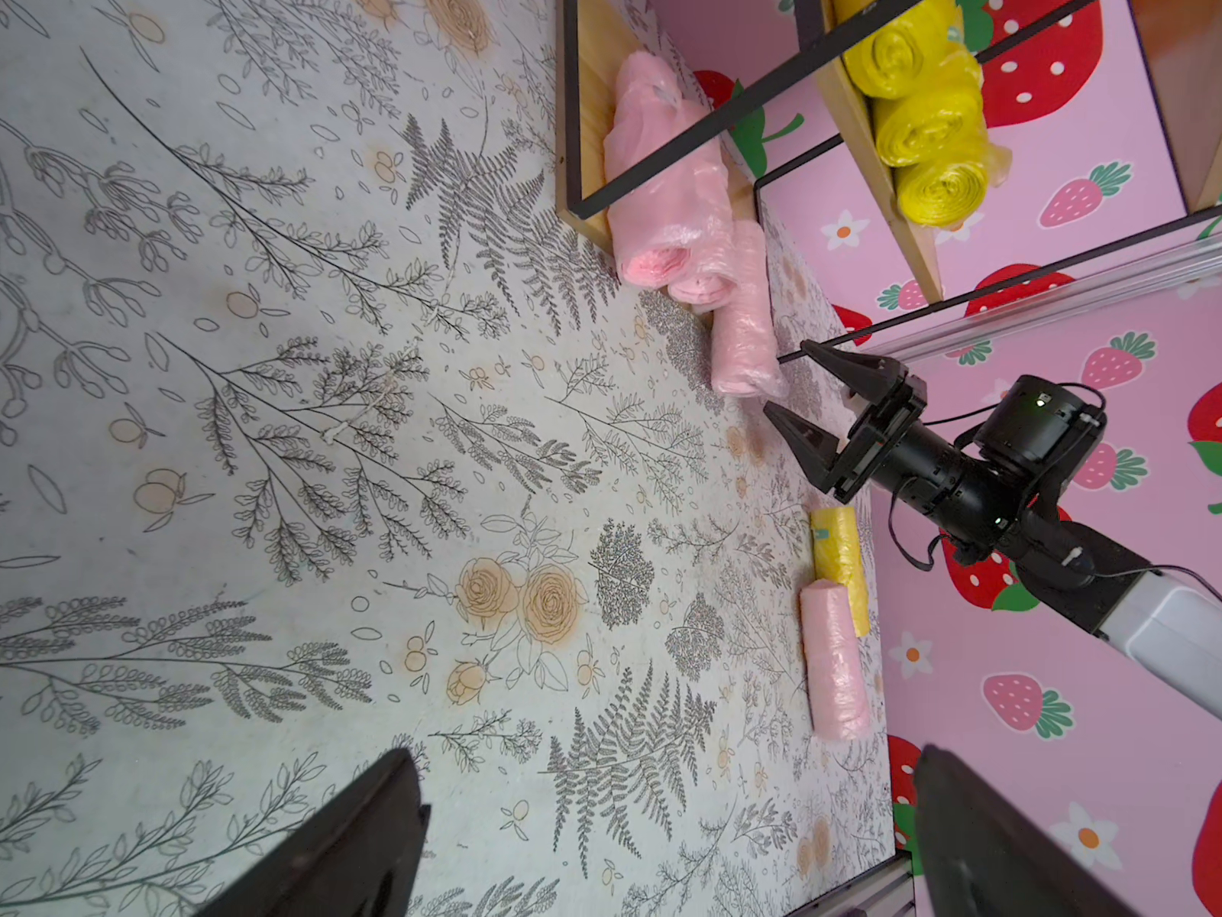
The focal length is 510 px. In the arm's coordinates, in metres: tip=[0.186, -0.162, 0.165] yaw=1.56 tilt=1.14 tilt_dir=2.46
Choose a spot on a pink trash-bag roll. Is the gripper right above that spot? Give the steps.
Pink trash-bag roll: at (829, 638)
Going straight down, the gripper lands at: (328, 718)
Gap right in the picture: about 0.416 m
Gap up in the picture: about 0.035 m
Picture right, in the arm's axes = (cos(yaw), sin(yaw)) = (cos(1.56), sin(1.56)) = (0.011, 1.000)
Picture up, in the arm's axes = (-sin(yaw), cos(yaw)) = (-1.000, 0.011)
Move = gap right * picture right + gap up * picture up = 0.416 * (0.011, 1.000) + 0.035 * (-1.000, 0.011) = (-0.030, 0.416) m
New position = tip + move = (0.186, -0.162) + (-0.030, 0.416) = (0.156, 0.254) m
Length of the move = sqrt((-0.030)^2 + 0.416^2) = 0.417 m
Lined up (within 0.02 m)? 0.417 >= 0.02, so no
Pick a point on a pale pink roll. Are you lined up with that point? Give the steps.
Pale pink roll: at (703, 284)
Going straight down, the gripper lands at: (328, 718)
Gap right in the picture: about 0.179 m
Gap up in the picture: about 0.263 m
Picture right, in the arm's axes = (cos(yaw), sin(yaw)) = (cos(1.56), sin(1.56)) = (0.011, 1.000)
Picture up, in the arm's axes = (-sin(yaw), cos(yaw)) = (-1.000, 0.011)
Move = gap right * picture right + gap up * picture up = 0.179 * (0.011, 1.000) + 0.263 * (-1.000, 0.011) = (-0.261, 0.182) m
New position = tip + move = (0.186, -0.162) + (-0.261, 0.182) = (-0.075, 0.020) m
Length of the move = sqrt((-0.261)^2 + 0.182^2) = 0.318 m
Lined up (within 0.02 m)? 0.318 >= 0.02, so no
